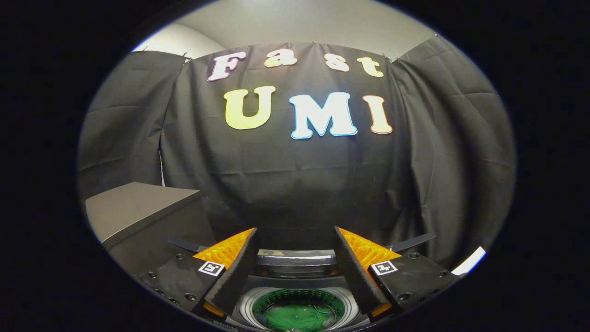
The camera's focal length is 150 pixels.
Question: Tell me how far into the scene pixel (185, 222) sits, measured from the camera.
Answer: Pixel (185, 222) sits about 0.218 m away.

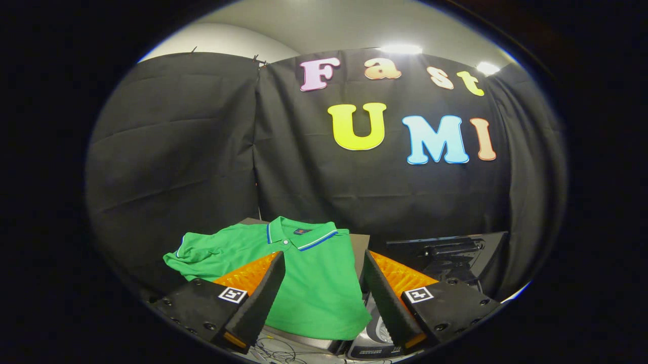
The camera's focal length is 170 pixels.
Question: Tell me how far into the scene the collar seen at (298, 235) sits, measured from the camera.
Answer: The collar seen at (298, 235) sits about 0.371 m away.

